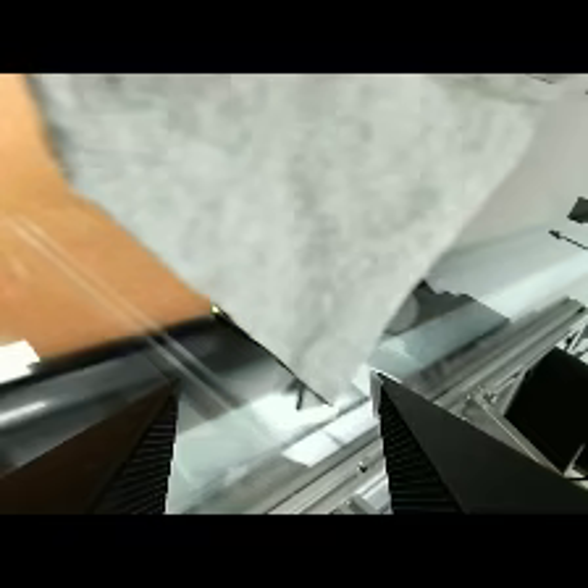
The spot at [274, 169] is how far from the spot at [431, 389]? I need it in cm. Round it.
31 centimetres
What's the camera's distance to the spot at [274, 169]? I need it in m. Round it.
0.18 metres
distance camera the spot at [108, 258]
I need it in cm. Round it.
16 centimetres
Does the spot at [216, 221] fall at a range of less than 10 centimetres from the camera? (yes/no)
no
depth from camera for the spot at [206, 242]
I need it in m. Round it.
0.17 metres
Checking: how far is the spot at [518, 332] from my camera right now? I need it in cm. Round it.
59 centimetres
